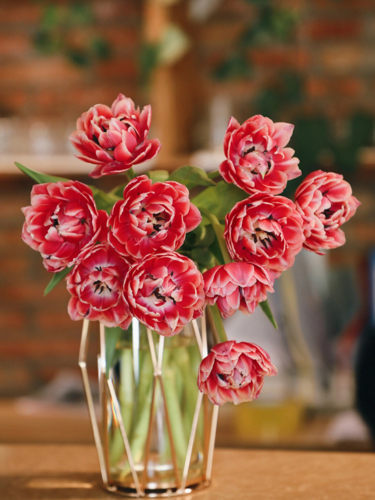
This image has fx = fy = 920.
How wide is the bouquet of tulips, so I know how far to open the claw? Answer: 11.1 inches.
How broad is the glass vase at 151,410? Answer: 4.9 inches.
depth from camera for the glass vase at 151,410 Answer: 35.2 inches.
